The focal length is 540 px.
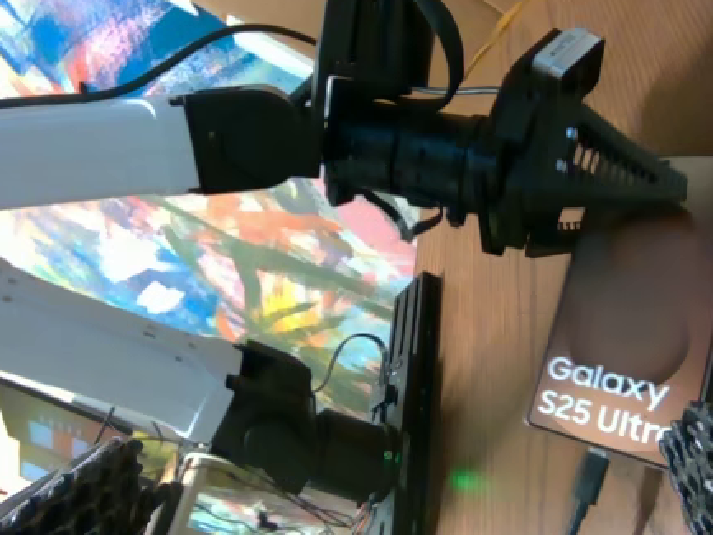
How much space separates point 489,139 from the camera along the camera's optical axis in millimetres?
276

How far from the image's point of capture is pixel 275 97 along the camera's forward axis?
0.295m

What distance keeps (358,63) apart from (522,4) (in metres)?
0.473

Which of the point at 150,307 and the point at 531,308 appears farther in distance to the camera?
the point at 150,307

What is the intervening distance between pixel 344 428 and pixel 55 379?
0.202 metres

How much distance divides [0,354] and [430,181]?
0.911 ft

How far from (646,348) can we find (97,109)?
306 millimetres

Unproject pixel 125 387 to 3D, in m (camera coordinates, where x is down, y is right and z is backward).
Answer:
(0.078, -0.149, -0.353)

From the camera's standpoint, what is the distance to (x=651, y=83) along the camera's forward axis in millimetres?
361

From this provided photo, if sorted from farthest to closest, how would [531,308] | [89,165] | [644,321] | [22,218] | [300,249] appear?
[22,218] > [300,249] > [531,308] > [89,165] > [644,321]

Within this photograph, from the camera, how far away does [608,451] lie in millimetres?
251

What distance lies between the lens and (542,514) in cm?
29.3

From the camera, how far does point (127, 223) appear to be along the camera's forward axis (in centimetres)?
118.3

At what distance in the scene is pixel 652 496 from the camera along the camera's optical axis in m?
0.236

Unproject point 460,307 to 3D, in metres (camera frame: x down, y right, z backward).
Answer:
(0.036, 0.096, -0.487)

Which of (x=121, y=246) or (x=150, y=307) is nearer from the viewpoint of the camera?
(x=121, y=246)

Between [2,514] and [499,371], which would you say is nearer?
[2,514]

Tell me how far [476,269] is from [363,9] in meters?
0.266

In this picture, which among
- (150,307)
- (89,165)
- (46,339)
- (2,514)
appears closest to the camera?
(2,514)

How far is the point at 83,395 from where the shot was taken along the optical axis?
35.2cm

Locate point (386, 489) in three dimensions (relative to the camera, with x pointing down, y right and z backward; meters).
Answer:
(0.171, 0.023, -0.409)

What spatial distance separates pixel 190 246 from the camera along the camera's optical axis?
1202mm

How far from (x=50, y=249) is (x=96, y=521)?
1393 millimetres
